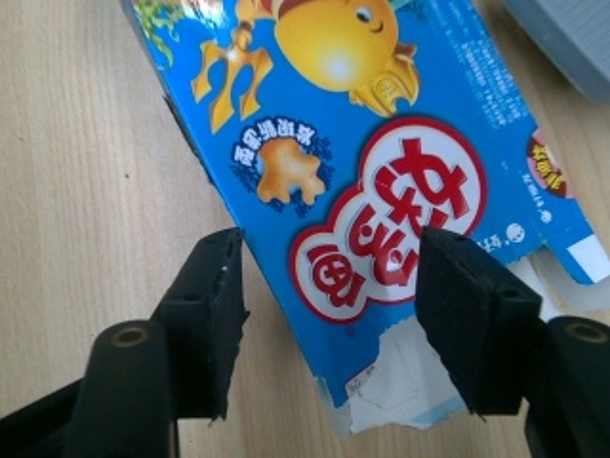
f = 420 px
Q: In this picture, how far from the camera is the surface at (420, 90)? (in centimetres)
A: I'd estimate 13.3 centimetres.
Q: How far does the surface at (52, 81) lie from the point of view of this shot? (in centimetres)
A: Around 14.8 centimetres.
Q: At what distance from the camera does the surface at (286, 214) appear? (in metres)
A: Close to 0.114 metres.
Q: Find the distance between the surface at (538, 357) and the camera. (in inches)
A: Depth: 2.7 inches.
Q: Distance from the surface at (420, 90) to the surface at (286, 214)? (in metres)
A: Around 0.061 metres, point to point.
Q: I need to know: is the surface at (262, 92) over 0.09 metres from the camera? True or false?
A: True
